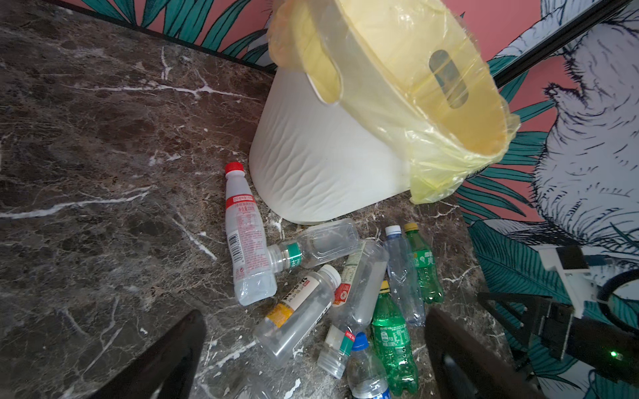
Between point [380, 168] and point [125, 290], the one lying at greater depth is point [125, 290].
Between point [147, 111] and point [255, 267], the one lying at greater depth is point [147, 111].
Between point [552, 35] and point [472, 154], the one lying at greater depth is point [552, 35].
